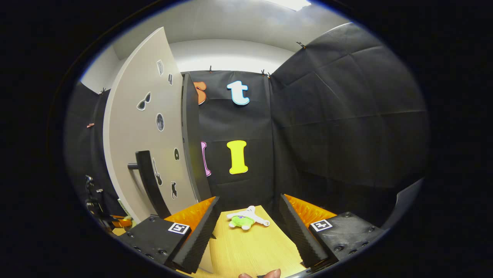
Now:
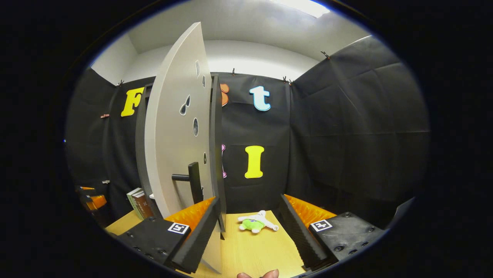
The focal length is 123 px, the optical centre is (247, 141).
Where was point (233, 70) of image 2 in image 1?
[210, 67]
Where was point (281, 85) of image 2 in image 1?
[259, 78]
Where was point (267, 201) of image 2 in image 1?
[256, 196]
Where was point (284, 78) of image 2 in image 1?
[262, 71]
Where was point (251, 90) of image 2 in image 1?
[228, 85]
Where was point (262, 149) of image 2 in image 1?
[244, 143]
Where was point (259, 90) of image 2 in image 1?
[236, 85]
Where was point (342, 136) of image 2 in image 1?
[324, 123]
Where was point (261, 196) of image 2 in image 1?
[248, 191]
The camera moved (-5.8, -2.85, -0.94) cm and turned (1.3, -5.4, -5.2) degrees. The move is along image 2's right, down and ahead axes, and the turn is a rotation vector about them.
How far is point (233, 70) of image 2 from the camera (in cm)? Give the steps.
Same point in image 1: (210, 67)
Lens distortion: too large to triangulate
Depth by eye ≈ 103.3 cm
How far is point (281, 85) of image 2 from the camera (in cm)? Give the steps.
Same point in image 1: (259, 78)
Lens distortion: too large to triangulate
Depth by eye ≈ 115.3 cm
